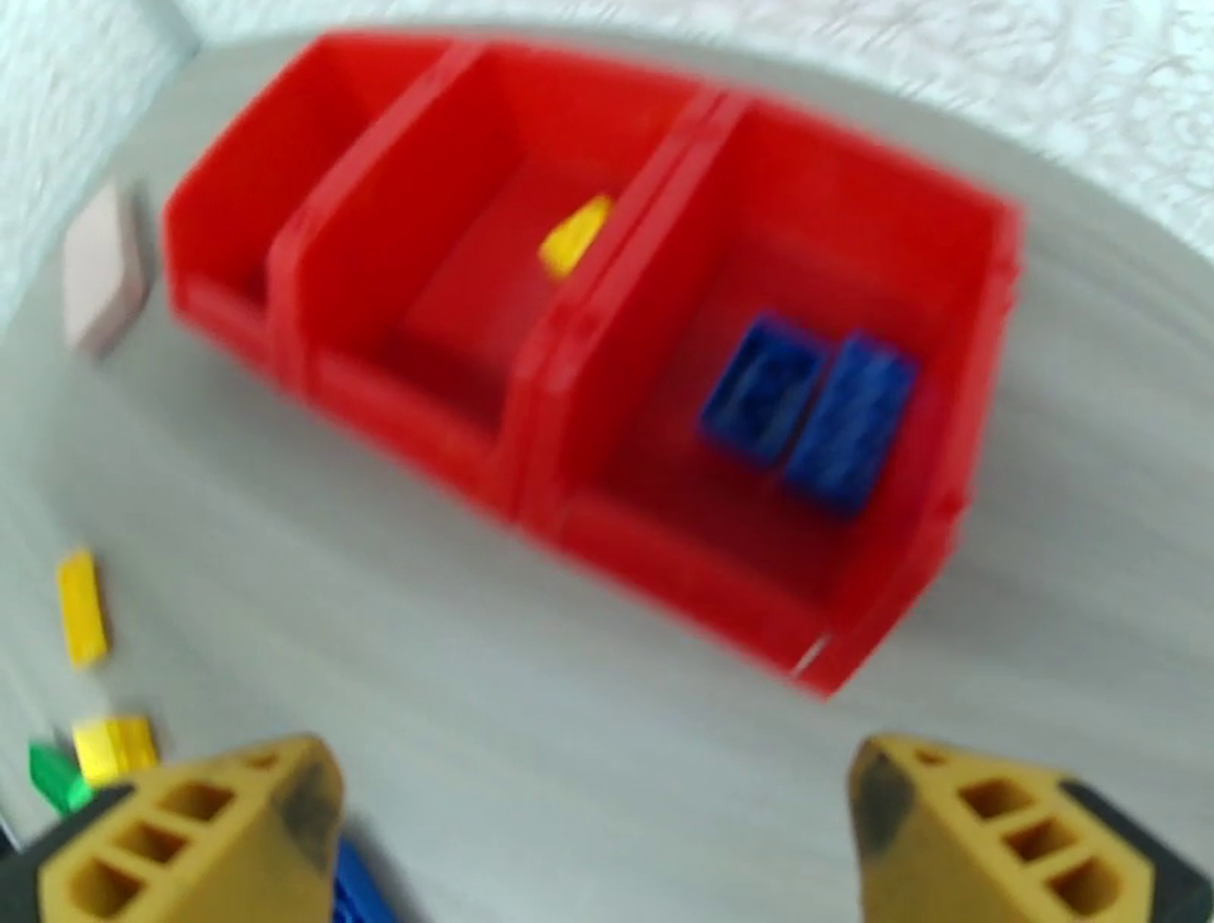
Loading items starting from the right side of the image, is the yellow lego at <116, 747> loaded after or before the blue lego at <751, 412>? after
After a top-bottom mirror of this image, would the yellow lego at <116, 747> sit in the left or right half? left
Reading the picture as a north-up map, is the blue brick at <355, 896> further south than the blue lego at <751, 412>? yes
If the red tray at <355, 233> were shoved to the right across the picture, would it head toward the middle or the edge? the middle
